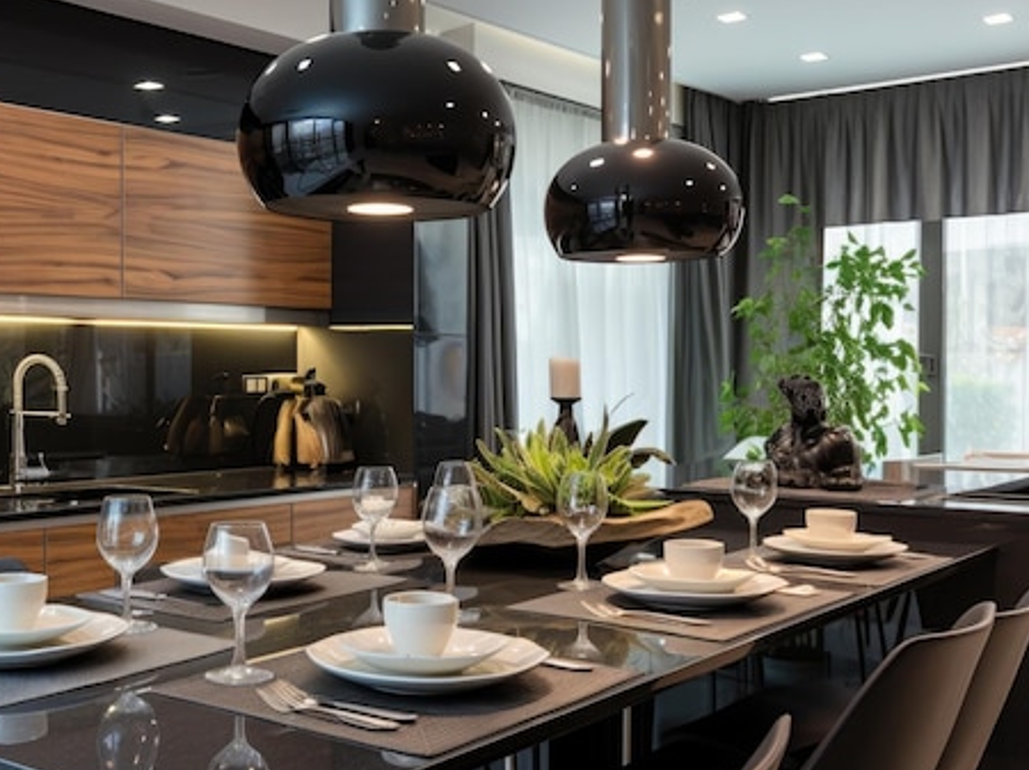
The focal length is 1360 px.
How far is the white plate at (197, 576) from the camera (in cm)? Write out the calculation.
Edge pixels: (160, 573), (325, 570)
Real size ≈ 26.9 cm
Size in pixels = sqrt((325 - 160)^2 + (573 - 570)^2) = 165 px
Distance from the camera = focal length * real size / size in pixels = 1360 * 26.9 / 165 = 221.7 cm
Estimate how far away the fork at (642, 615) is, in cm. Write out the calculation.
Edge pixels: (586, 608), (710, 619)
Real size ≈ 18.6 cm
Size in pixels = sqrt((710 - 586)^2 + (619 - 608)^2) = 124 px
Distance from the camera = focal length * real size / size in pixels = 1360 * 18.6 / 124 = 204.0 cm
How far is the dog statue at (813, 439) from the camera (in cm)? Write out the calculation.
Edge pixels: (806, 374), (806, 488)
Real size ≈ 28.5 cm
Size in pixels = 488 - 374 = 114 px
Distance from the camera = focal length * real size / size in pixels = 1360 * 28.5 / 114 = 340.0 cm
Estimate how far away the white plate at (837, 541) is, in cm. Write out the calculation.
Edge pixels: (781, 536), (891, 544)
Real size ≈ 21.0 cm
Size in pixels = sqrt((891 - 781)^2 + (544 - 536)^2) = 110 px
Distance from the camera = focal length * real size / size in pixels = 1360 * 21.0 / 110 = 259.6 cm
